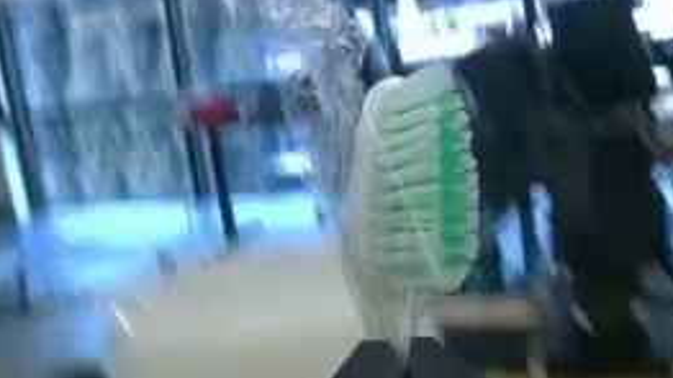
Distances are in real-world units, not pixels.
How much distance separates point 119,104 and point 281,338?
4965 mm

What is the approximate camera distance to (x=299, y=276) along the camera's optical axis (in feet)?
0.89

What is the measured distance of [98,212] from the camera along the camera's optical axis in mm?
5161

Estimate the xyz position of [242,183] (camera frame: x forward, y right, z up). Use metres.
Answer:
(4.920, -0.556, 0.028)

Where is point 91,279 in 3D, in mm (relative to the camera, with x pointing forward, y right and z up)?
(4497, -1336, -490)

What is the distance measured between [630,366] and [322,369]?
48.7 centimetres

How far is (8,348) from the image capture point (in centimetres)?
366.9

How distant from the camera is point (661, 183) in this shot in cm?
61.5

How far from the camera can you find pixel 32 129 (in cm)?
515.1

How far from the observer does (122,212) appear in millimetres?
5131

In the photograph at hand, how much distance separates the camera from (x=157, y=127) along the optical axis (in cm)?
495.3

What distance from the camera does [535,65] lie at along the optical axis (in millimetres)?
535

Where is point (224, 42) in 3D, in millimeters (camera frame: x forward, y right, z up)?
(4763, -639, 833)

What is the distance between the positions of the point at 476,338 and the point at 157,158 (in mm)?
4455

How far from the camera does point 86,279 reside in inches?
177.26
